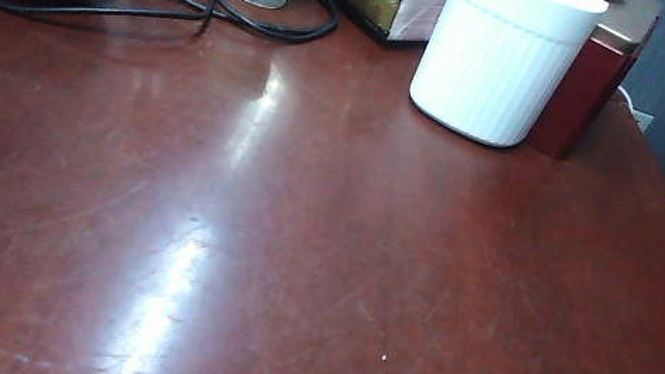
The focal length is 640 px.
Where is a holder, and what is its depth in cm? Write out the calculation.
Pixel: (502, 49)
Edge pixels: (436, 22), (561, 80)
Span in the image = √((561 − 436)² + (80 − 22)²) = 138 px
Physical span ≈ 8.5 cm
Depth = focal length × physical span ÷ span in the image = 640 × 8.5 ÷ 138 = 39.4 cm
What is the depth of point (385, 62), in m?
0.47
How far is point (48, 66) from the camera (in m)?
0.33
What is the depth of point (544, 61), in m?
0.38
